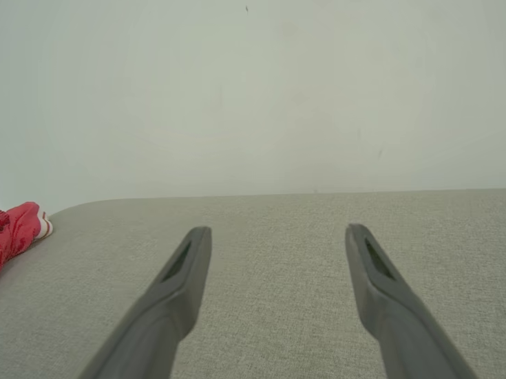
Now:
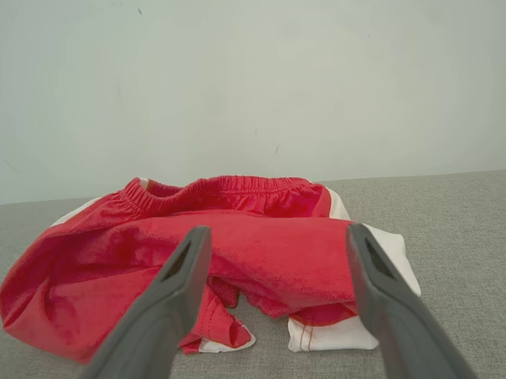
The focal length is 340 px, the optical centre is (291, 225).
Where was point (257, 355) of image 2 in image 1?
out of view
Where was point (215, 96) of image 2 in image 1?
[320, 93]
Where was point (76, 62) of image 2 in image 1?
[181, 60]
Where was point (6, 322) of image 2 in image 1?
hidden
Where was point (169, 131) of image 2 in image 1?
[268, 129]
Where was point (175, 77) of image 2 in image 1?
[279, 73]
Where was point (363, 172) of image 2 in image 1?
[484, 177]
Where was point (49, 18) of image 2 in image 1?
[158, 17]
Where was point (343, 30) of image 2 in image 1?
[476, 14]
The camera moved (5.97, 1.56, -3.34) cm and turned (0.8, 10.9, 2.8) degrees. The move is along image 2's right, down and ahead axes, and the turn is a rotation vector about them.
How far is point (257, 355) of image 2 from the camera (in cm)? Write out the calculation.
In image 1: out of view, so can't triangulate
Estimated depth ≈ 21.6 cm
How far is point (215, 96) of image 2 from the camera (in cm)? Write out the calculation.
In image 1: (320, 93)
Lens distortion: small
Without the rotation = (320, 93) rotated by (-0.8, -10.9, -2.8) degrees = (249, 98)
Parallax in x = 249 - 215 = 34 px
Pixels from centre = 249 - 291 = -42 px
Depth = (focal length · move right - pixels from centre · move ahead) / parallax = (340 · 5.97 - (-42) · (-3.34)) / 34 = (2029.8 - 140.28) / 34 = 1889.52 / 34 = 55.6 cm
